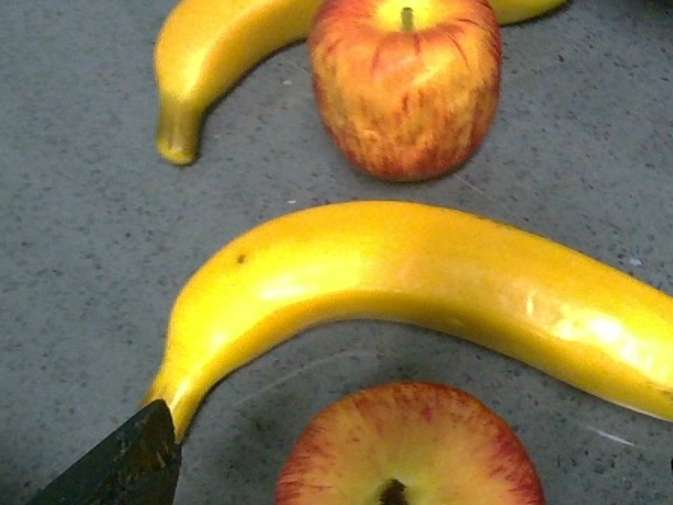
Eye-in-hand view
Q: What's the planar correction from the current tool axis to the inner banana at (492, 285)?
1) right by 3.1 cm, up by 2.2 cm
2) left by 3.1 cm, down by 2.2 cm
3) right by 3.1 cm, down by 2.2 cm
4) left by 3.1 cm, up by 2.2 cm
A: 3) right by 3.1 cm, down by 2.2 cm
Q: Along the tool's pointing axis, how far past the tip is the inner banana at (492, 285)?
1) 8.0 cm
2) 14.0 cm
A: 1) 8.0 cm
